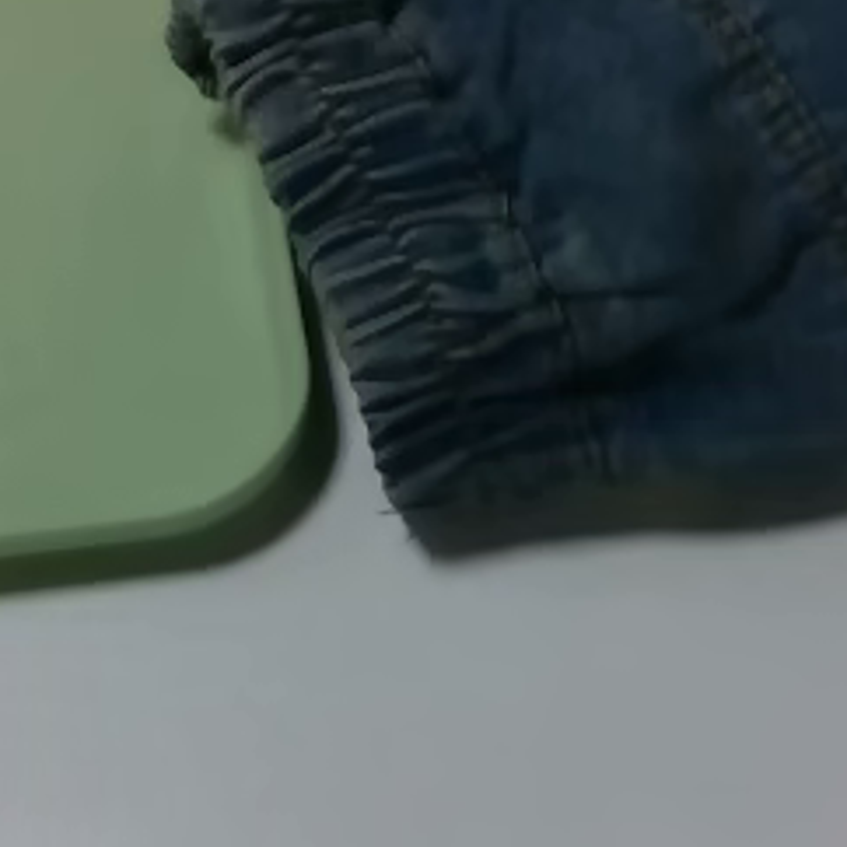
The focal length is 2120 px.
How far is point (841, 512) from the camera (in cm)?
41.5
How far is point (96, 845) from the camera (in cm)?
37.3
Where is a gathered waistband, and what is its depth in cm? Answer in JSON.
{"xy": [432, 299], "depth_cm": 39.6}
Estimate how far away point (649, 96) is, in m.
0.419
